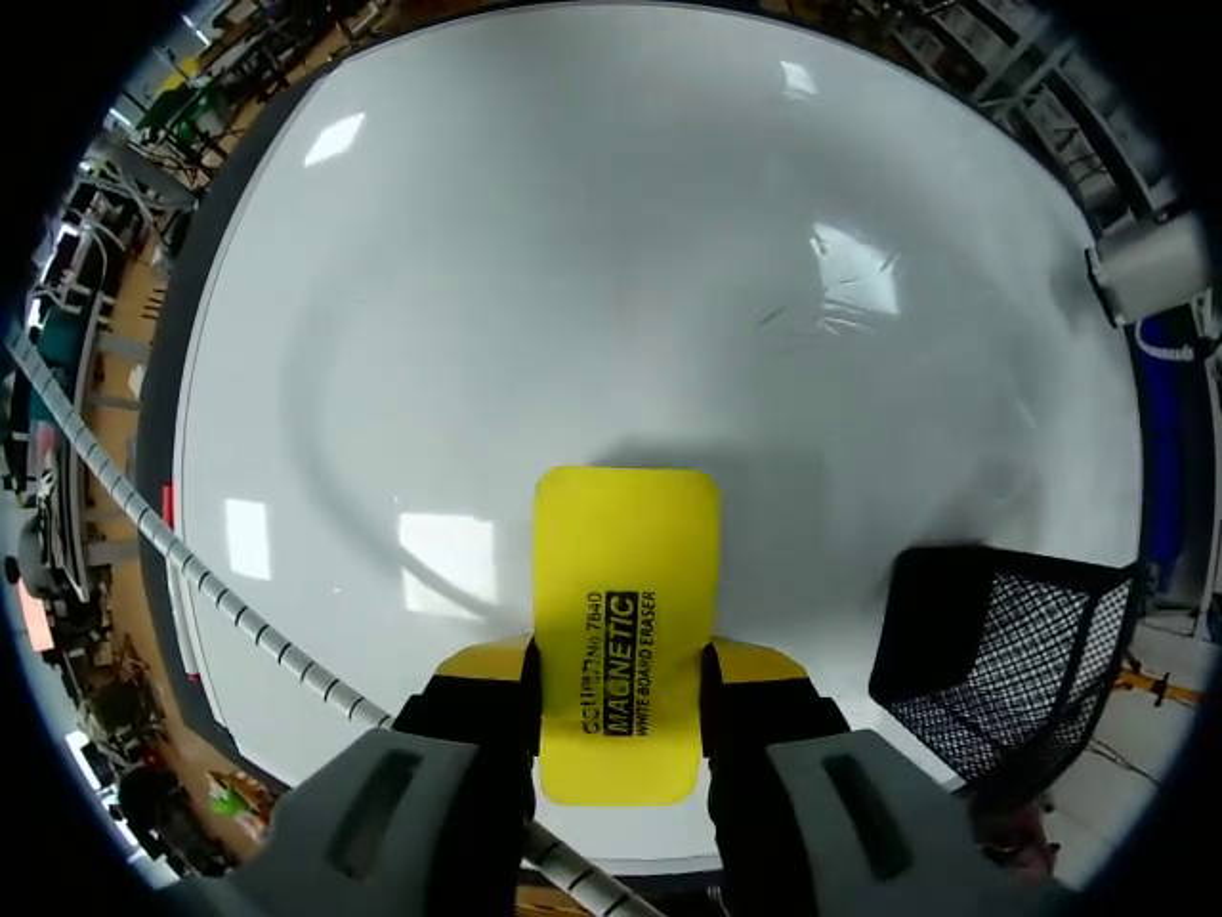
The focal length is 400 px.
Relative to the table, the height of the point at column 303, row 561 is 0.000 m.
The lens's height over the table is 0.137 m.
